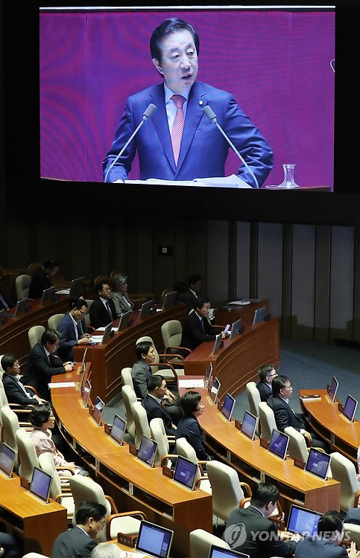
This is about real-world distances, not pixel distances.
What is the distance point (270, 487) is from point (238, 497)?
3.99ft

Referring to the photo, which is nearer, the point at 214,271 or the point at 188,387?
the point at 188,387

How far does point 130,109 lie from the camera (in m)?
27.4

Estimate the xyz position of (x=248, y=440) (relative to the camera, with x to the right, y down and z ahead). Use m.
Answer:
(0.55, 1.31, 15.71)

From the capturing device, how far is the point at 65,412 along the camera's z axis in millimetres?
16812

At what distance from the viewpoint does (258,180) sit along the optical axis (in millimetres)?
25562

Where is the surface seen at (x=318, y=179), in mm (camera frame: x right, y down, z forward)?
(1761, -1264, 24672)

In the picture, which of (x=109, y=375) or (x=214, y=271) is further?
(x=214, y=271)

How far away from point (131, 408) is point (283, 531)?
4.18m

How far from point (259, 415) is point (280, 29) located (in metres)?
9.13

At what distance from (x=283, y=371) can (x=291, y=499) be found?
10.4 m

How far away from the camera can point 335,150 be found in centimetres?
2428

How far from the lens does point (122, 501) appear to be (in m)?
14.4

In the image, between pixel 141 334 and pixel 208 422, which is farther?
pixel 141 334

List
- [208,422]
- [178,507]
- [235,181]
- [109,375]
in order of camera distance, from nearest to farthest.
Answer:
1. [178,507]
2. [208,422]
3. [109,375]
4. [235,181]

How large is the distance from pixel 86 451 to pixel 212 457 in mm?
1558

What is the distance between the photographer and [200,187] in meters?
26.7

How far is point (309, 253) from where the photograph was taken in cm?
2781

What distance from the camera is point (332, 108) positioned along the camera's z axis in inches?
958

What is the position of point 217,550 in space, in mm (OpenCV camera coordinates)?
(204, 1485, 10617)

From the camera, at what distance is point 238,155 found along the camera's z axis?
25750 millimetres

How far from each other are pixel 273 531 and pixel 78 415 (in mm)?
4978

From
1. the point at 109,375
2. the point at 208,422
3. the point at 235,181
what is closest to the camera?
the point at 208,422
